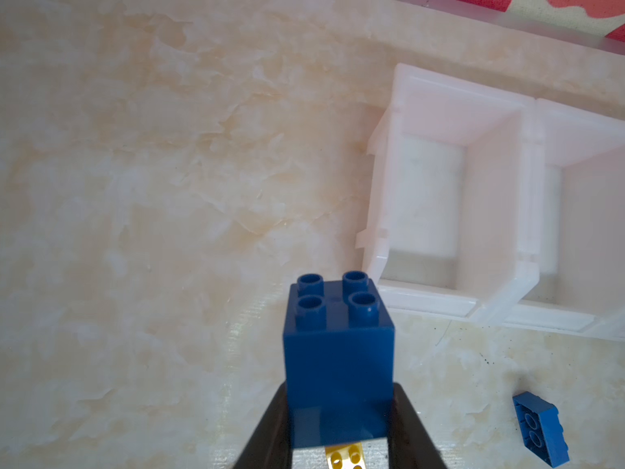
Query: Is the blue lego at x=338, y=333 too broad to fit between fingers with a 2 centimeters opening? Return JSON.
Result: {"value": true}
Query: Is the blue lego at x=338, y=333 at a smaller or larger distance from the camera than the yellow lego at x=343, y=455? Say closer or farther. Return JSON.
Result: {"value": "closer"}
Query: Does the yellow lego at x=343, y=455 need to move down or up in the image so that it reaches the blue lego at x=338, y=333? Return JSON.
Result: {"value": "up"}
